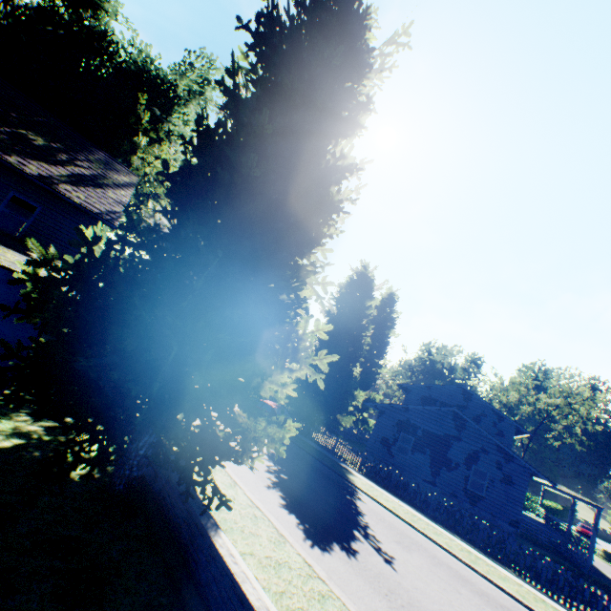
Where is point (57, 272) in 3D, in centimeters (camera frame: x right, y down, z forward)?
(-475, -63, 586)

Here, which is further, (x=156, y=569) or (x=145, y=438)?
(x=145, y=438)

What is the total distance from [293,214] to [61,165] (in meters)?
13.6

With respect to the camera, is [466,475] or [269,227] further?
[466,475]

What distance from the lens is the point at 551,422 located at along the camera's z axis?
4975 centimetres

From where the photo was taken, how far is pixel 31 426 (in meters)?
8.07

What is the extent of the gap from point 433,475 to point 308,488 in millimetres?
13301

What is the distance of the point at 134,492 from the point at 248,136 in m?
8.49

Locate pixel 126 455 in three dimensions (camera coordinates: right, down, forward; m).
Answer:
(-4.08, 3.42, 6.96)

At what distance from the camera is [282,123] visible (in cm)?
834

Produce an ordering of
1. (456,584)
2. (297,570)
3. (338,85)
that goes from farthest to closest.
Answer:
(456,584)
(338,85)
(297,570)

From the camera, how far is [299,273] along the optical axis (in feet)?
22.2

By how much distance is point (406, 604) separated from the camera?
7523 millimetres

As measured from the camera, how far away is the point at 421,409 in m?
23.6

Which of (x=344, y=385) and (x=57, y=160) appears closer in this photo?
(x=57, y=160)

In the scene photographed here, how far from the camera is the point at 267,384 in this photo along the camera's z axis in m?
7.47

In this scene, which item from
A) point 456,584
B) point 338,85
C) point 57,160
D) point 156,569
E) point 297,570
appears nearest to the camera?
point 156,569

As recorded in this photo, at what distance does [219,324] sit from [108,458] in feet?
11.1

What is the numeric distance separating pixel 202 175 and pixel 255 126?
80.3 inches

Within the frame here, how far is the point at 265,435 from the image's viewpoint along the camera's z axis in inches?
267

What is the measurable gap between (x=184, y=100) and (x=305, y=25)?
81.3 ft

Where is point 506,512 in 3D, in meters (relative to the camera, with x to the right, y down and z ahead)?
(12.78, 13.14, 19.42)

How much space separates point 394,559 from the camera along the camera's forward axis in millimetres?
9711
